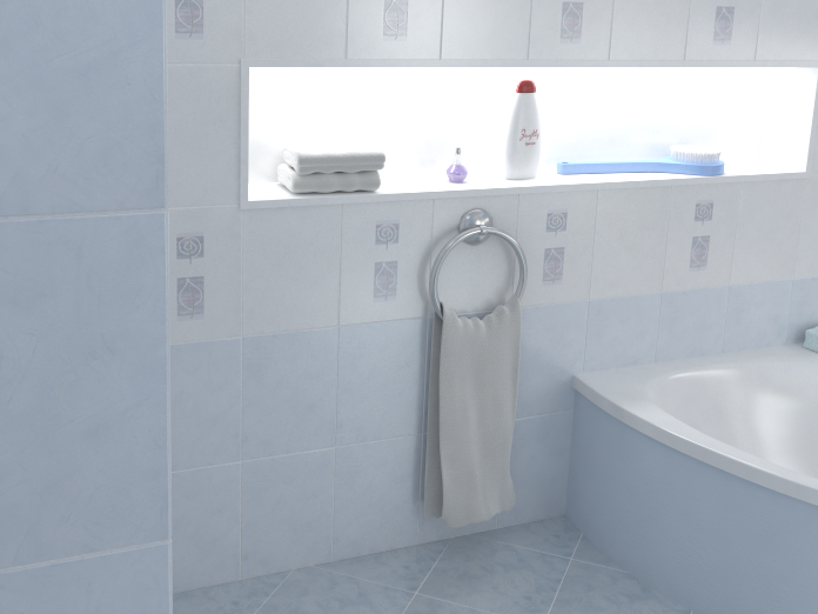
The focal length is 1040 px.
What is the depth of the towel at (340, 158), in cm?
265.4
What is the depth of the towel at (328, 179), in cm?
266.0
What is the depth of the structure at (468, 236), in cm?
276.2
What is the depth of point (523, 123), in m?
2.848
